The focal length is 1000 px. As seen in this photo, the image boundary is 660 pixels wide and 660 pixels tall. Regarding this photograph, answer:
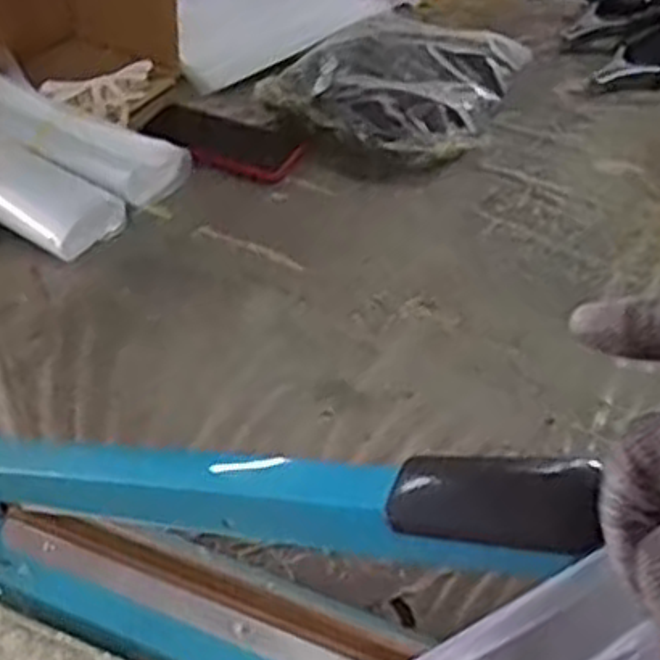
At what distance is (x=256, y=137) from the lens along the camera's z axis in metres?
1.075

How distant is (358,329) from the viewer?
84.8cm

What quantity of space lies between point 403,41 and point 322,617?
736 mm

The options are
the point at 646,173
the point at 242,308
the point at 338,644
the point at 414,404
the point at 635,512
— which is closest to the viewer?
the point at 635,512

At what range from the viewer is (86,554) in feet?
1.819

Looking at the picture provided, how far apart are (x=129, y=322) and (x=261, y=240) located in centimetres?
17.1

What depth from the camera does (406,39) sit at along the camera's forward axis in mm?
1106

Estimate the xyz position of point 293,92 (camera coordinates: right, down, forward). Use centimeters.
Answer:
(-3.8, -24.9, 104.6)

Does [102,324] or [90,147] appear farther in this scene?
[90,147]

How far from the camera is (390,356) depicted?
815 mm

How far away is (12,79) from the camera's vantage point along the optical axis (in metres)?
0.996

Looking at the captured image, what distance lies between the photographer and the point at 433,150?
1018mm

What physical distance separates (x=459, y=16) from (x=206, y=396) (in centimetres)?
80.6

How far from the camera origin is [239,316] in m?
0.842

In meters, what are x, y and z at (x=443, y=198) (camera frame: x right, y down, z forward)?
(0.112, -0.130, 1.004)

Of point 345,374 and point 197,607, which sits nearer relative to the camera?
point 197,607

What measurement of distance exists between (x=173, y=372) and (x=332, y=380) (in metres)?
0.124

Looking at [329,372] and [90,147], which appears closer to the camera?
[329,372]

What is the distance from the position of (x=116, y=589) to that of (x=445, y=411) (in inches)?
12.23

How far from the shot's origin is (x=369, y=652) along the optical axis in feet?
1.711

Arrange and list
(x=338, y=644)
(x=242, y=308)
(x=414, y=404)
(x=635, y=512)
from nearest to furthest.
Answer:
(x=635, y=512)
(x=338, y=644)
(x=414, y=404)
(x=242, y=308)

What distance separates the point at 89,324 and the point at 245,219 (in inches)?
8.14

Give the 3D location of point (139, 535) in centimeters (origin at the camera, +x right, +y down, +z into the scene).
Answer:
(-10.6, 11.3, 55.3)
